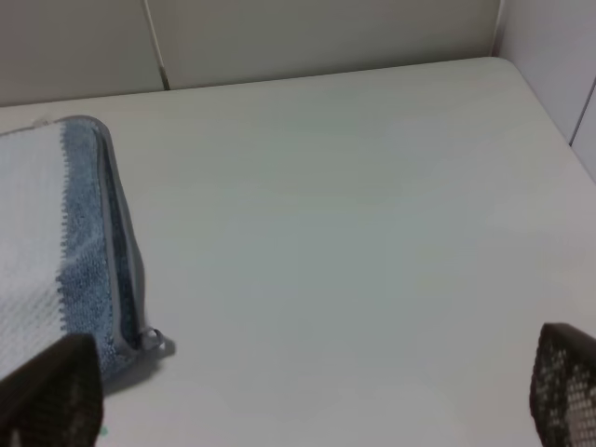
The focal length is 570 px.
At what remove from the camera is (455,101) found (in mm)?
623

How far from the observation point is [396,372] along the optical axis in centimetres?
40.6

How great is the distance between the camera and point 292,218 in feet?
1.68

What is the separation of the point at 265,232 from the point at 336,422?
0.598 feet

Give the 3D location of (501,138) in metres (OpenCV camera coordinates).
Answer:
(0.203, -0.089, 0.579)

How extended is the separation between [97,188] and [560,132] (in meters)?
0.46

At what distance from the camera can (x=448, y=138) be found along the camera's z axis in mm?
582

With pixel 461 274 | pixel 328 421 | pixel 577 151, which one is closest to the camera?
pixel 328 421

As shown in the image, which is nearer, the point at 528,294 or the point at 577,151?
the point at 528,294

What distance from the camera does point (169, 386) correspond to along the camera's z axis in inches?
15.99

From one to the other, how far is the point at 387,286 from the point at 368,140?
0.19m

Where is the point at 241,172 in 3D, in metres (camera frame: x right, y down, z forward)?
(-0.059, -0.052, 0.557)

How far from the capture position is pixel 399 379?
402mm

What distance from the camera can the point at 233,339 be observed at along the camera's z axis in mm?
430

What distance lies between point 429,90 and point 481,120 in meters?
0.07

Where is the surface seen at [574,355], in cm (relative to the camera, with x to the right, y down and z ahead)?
(4.7, 2.2, 9.8)

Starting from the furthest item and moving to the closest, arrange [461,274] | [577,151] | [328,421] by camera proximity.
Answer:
[577,151] > [461,274] > [328,421]

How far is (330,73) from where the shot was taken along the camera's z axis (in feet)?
2.25

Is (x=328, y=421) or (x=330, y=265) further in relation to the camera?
(x=330, y=265)

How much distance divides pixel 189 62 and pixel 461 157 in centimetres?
32.3

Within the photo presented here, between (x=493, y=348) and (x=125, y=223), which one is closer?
(x=493, y=348)

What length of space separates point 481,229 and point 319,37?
0.30 meters

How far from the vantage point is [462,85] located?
0.64m
